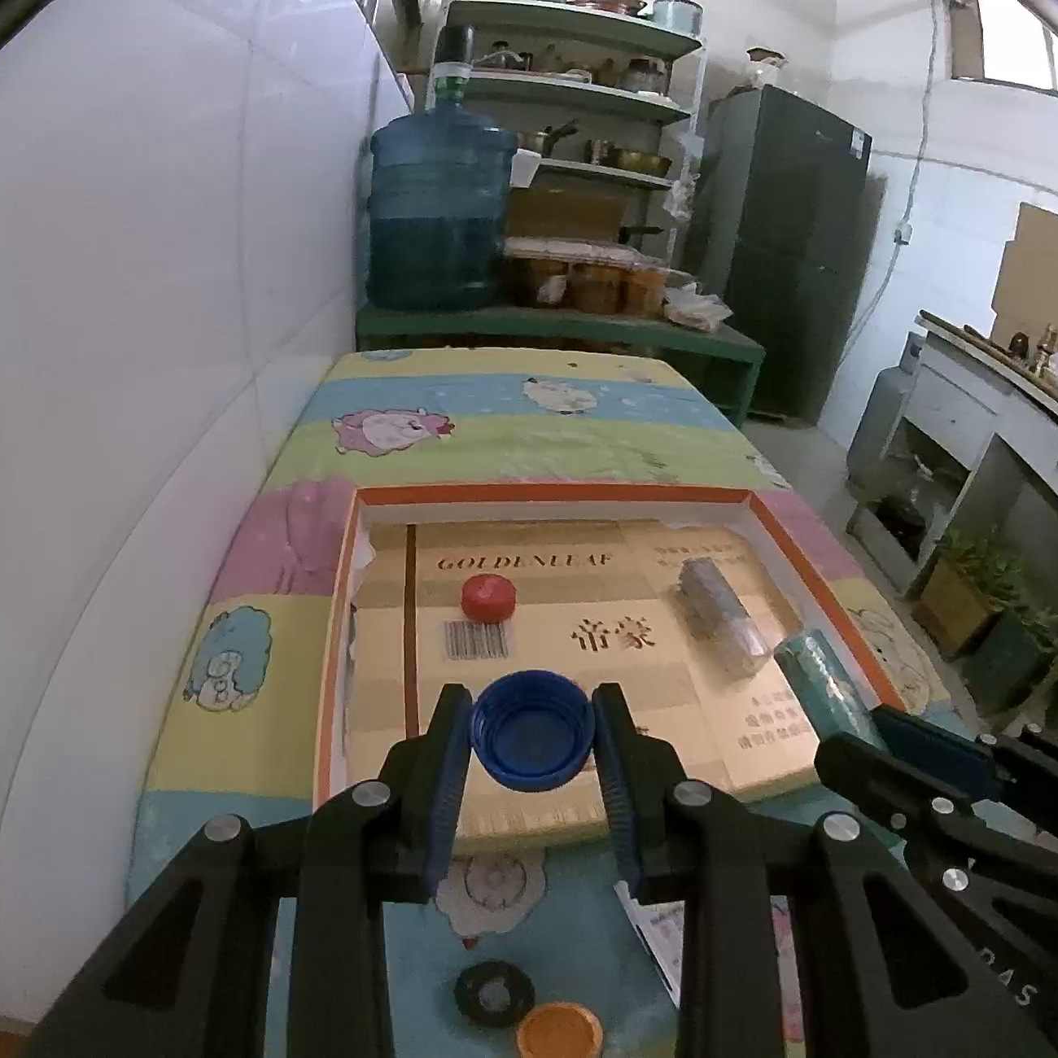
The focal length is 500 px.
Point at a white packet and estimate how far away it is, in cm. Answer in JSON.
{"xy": [661, 935], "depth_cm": 15.3}
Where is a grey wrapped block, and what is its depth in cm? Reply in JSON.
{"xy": [721, 618], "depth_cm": 27.5}
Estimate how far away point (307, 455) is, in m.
0.41
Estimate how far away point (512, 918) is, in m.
0.16
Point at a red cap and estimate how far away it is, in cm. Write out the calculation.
Location: (489, 596)
Edge pixels: (461, 598), (516, 598)
Size in pixels = 516 - 461 = 55 px
True size ~ 3.0 cm
Depth = focal length * true size / size in pixels = 500 * 3.0 / 55 = 27.3 cm
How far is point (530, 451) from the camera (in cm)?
44.0
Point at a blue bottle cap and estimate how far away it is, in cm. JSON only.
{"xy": [534, 728], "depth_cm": 12.2}
